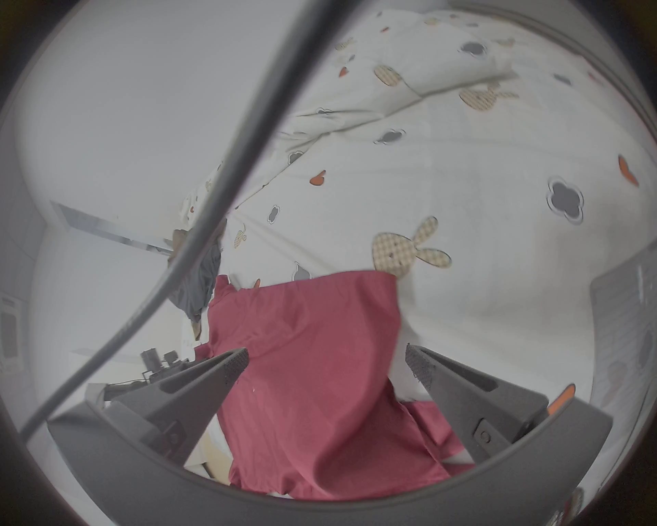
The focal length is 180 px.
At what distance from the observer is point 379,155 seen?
0.23 meters

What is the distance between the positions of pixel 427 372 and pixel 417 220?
6.04 inches

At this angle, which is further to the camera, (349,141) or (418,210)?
(349,141)

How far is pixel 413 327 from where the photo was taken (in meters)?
0.15

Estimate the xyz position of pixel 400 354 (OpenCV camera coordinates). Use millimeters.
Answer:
(72, 88, 154)

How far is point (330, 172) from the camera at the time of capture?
0.29 meters

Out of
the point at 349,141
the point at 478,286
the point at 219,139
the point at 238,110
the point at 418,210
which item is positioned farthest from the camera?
the point at 219,139

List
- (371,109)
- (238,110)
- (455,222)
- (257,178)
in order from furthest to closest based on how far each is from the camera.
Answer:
1. (238,110)
2. (257,178)
3. (371,109)
4. (455,222)

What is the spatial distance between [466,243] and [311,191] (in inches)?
10.08

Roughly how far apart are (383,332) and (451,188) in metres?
0.16

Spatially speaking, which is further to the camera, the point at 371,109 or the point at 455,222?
the point at 371,109

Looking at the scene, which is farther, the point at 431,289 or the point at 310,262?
the point at 310,262

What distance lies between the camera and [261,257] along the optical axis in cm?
37.2

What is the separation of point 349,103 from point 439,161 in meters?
0.19

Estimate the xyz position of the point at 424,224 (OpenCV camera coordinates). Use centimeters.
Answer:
(10.2, -4.0, 17.0)

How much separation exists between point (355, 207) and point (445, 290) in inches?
6.00

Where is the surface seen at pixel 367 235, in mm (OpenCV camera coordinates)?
(49, -35, 213)

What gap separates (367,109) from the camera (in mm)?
231

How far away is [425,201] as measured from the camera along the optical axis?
0.567 ft

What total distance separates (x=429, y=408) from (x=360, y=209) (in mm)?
232

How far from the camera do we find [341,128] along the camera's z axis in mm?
288

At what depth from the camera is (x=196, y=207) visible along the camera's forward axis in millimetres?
904

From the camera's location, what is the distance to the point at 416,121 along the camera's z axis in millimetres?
195
